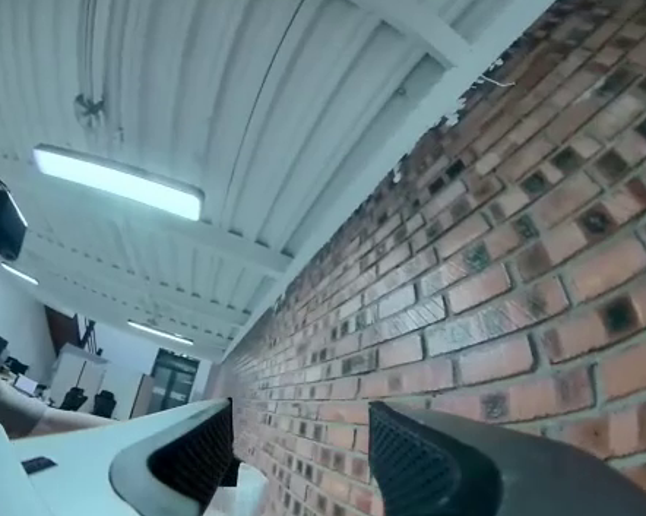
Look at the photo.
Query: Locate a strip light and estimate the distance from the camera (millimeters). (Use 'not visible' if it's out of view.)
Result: (116, 183), 846 mm
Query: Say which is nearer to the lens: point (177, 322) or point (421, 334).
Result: point (421, 334)
